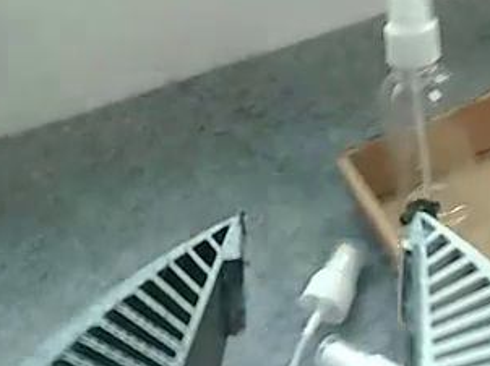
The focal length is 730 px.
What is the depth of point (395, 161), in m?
0.365
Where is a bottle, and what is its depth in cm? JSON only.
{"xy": [432, 154], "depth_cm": 35.7}
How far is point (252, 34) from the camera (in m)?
0.553
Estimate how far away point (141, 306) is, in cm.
11.0
